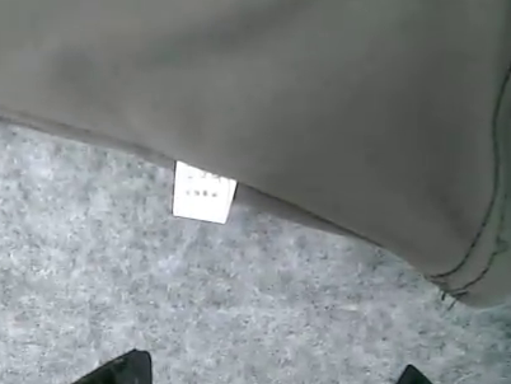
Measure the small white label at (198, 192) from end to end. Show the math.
Real span ~ 1.6 cm
Edges: (173, 188), (232, 198)
Span in pixels = sqrt((232 - 173)**2 + (198 - 188)**2) = 60 px
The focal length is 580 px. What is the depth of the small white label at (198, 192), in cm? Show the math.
Distance from the camera = focal length * real span / span in pixels = 580 * 1.6 / 60 = 15.5 cm
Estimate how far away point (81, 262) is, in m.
0.176
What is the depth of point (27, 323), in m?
0.188
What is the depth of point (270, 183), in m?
0.153
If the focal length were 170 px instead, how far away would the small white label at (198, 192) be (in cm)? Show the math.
Distance from the camera = focal length * real span / span in pixels = 170 * 1.6 / 60 = 4.5 cm
